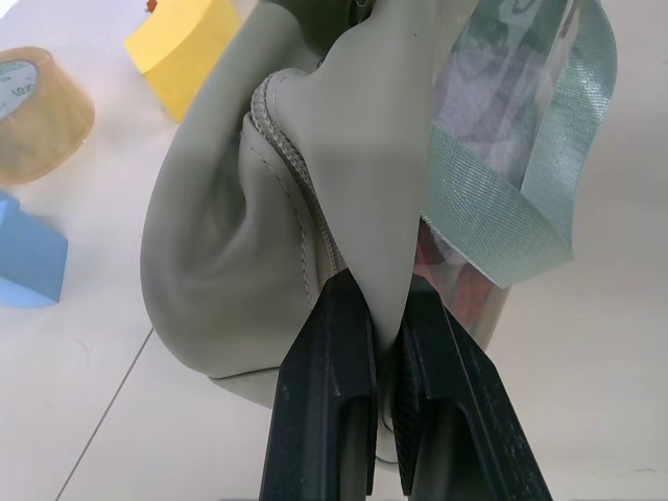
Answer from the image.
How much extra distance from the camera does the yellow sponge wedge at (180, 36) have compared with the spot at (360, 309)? About 21.4 centimetres
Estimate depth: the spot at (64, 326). About 25.3 centimetres
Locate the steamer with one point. I can't tell, because I don't see any steamer.
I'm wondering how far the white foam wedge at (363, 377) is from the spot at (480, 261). I can't spot any white foam wedge.
